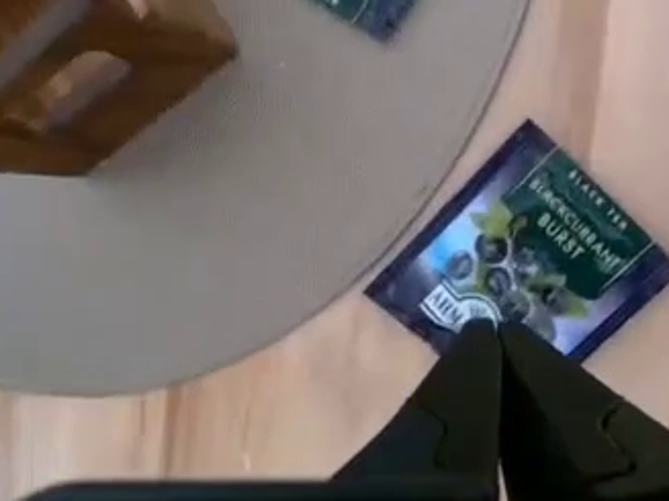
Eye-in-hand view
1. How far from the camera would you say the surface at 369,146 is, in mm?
It's 219mm away.
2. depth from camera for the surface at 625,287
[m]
0.193m.
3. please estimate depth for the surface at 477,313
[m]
It's about 0.210m away.
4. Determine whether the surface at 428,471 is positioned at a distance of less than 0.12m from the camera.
yes
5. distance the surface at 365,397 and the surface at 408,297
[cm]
Just about 3.8cm.
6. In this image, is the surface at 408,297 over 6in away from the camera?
yes
